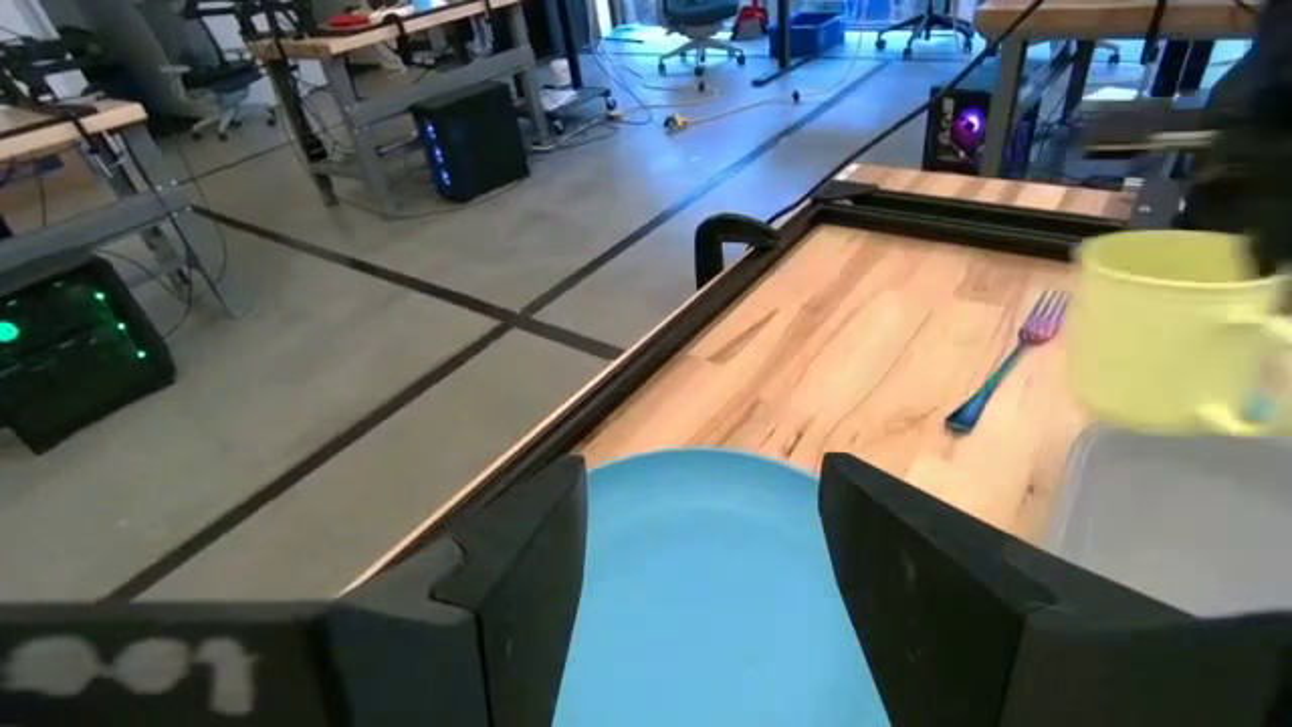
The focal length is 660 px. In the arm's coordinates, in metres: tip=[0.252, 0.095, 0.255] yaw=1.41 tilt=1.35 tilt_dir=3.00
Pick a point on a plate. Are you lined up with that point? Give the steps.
Plate: at (705, 586)
Going straight down, the gripper lands: below the picture
Offset right in the picture ≈ 0.000 m
Offset up in the picture ≈ 0.185 m
Picture right, in the arm's axes = (cos(yaw), sin(yaw)) = (cos(1.41), sin(1.41)) = (0.160, 0.987)
Picture up, in the arm's axes = (-sin(yaw), cos(yaw)) = (-0.987, 0.160)
Move = offset right · picture right + offset up · picture up = 0.000 · (0.160, 0.987) + 0.185 · (-0.987, 0.160) = (-0.183, 0.030) m
Goal = tip + move = (0.252, 0.095) + (-0.183, 0.030) = (0.069, 0.125) m
Length of the move = √((-0.183)² + 0.030²) = 0.185 m
Lined up (within 0.02 m)? 0.185 ≥ 0.02, so no
